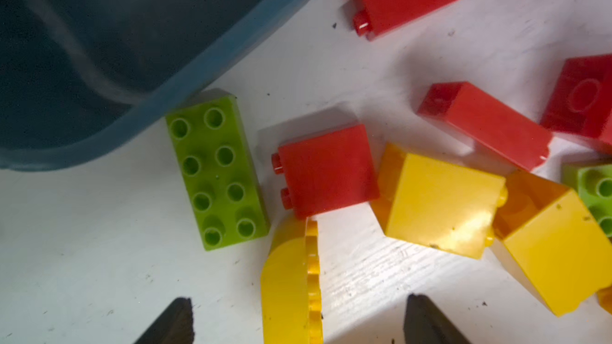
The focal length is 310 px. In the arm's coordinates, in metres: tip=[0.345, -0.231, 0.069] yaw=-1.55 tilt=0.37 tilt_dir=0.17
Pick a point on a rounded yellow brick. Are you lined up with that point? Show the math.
Rounded yellow brick: at (289, 310)
Going straight down, the gripper lands at: (307, 267)
Offset right in the picture ≈ -0.006 m
Offset up in the picture ≈ -0.016 m
Picture right, in the arm's axes = (cos(yaw), sin(yaw)) = (cos(-1.55), sin(-1.55)) = (0.021, -1.000)
Picture up, in the arm's axes = (-sin(yaw), cos(yaw)) = (1.000, 0.021)
Move = offset right × picture right + offset up × picture up = -0.006 × (0.021, -1.000) + (-0.016) × (1.000, 0.021) = (-0.016, 0.006) m
Goal = tip + move = (0.345, -0.231) + (-0.016, 0.006) = (0.329, -0.225) m
Length of the move = √((-0.016)² + 0.006²) = 0.017 m
Lined up (within 0.02 m)? 0.017 < 0.02, so yes
